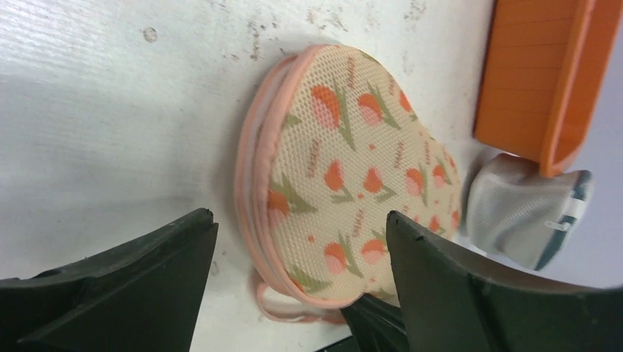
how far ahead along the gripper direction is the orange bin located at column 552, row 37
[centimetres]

27.2 centimetres.

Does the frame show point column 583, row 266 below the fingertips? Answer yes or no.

Yes.

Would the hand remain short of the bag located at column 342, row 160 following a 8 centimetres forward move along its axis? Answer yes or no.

No

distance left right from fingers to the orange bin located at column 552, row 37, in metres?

Estimate: 0.277 metres to the right.

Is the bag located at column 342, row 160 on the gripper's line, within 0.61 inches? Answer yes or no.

No

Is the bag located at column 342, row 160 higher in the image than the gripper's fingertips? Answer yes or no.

Yes.

